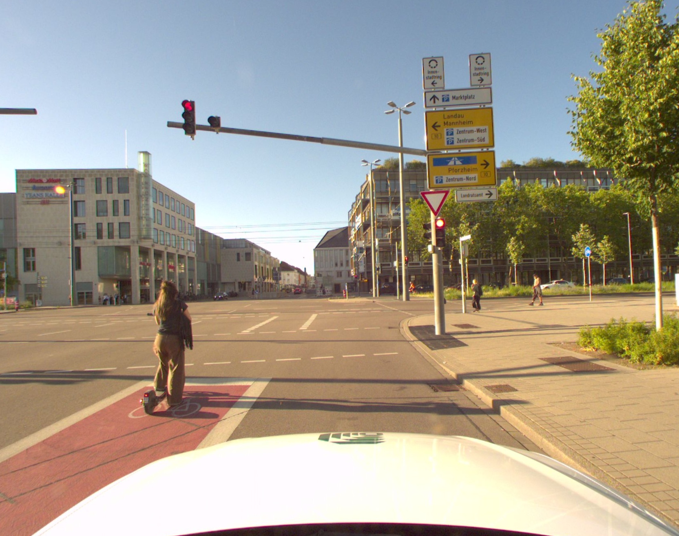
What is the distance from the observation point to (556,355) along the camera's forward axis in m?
7.15

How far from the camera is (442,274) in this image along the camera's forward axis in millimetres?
70591

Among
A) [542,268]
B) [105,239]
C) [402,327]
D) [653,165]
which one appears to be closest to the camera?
[653,165]

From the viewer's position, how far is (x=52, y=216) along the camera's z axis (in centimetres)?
6171

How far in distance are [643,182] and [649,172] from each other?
0.26 metres

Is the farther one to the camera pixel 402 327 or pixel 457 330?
pixel 402 327

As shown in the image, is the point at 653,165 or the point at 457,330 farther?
the point at 457,330

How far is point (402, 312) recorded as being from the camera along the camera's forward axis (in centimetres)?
1960

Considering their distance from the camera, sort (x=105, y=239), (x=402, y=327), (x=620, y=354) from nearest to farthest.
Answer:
(x=620, y=354) < (x=402, y=327) < (x=105, y=239)

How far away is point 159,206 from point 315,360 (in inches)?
2835

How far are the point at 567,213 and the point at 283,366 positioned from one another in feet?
210

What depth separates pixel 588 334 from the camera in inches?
311

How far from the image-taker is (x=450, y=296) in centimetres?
2989

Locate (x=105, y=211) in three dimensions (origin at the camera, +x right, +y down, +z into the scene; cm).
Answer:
(-3610, -854, 6219)

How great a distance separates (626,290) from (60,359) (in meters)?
36.4

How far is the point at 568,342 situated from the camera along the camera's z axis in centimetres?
862

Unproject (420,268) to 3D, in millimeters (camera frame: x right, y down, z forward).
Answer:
(13582, 86, 66033)

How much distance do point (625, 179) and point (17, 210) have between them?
252 feet

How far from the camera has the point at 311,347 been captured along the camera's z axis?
9.49m

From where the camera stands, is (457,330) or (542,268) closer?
(457,330)

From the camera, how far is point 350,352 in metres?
8.66

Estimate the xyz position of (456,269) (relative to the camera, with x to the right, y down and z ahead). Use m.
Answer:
(20.08, 0.36, 67.39)

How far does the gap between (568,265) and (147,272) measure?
72.3 metres
